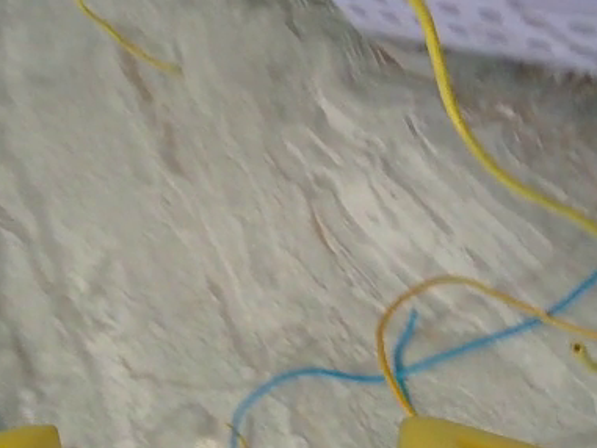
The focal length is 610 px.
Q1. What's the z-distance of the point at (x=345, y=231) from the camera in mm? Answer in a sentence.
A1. The point at (x=345, y=231) has a depth from the camera of 261 millimetres.

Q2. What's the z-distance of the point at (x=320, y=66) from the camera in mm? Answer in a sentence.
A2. The point at (x=320, y=66) has a depth from the camera of 289 millimetres.

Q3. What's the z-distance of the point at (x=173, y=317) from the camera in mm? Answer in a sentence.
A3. The point at (x=173, y=317) has a depth from the camera of 287 millimetres.

